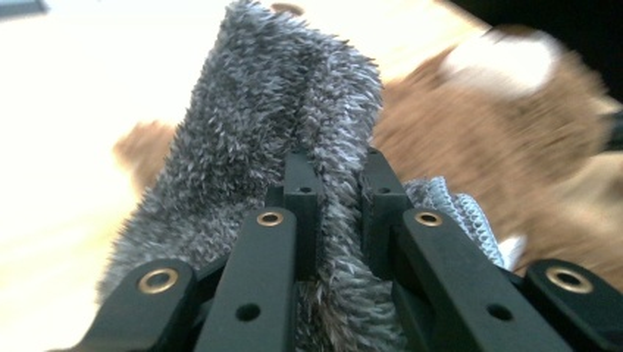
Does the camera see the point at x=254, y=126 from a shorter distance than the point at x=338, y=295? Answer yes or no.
No
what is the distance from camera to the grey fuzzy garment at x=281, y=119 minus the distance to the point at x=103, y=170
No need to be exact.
Approximately -111 millimeters
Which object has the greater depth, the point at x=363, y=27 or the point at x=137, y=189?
The point at x=363, y=27
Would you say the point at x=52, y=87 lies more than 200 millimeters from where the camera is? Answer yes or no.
Yes
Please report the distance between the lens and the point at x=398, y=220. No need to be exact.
Approximately 82 millimeters
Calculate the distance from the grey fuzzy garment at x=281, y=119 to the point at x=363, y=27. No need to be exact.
Approximately 341 millimeters
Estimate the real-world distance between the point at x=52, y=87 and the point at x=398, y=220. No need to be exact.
Approximately 322 millimeters
